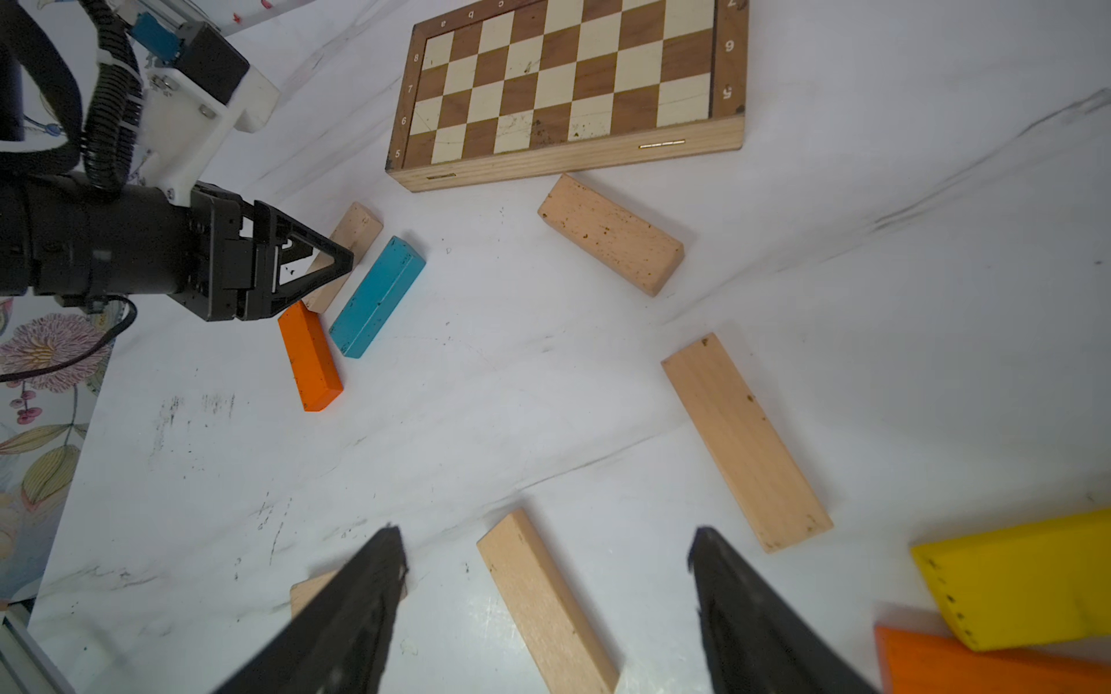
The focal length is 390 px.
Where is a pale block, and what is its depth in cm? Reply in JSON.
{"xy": [541, 601], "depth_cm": 20.0}
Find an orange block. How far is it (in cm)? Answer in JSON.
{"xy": [986, 661], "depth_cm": 13.6}
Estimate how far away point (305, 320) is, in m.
0.317
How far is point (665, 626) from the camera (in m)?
0.189
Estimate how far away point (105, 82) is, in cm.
17.8
